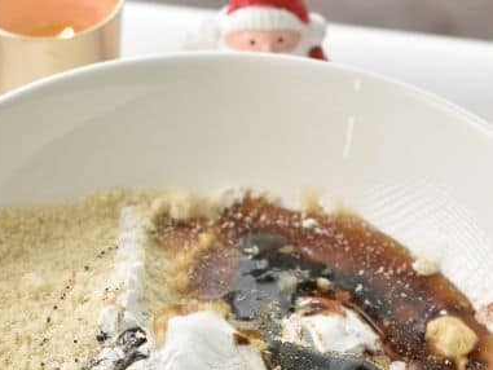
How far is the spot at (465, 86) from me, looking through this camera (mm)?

711

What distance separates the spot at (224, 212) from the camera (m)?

0.636

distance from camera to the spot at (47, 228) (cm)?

61.9

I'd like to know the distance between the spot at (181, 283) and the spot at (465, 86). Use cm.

19.9

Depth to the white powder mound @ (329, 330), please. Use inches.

22.6

